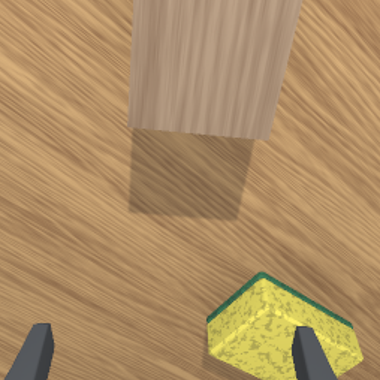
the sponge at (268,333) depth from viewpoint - 35.5 cm
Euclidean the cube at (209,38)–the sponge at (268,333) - 21.4 cm
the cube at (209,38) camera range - 21.4 cm
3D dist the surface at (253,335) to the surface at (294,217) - 8.5 cm
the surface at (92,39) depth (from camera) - 27.7 cm
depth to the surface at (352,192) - 33.4 cm
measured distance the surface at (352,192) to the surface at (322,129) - 5.1 cm
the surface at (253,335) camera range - 35.6 cm
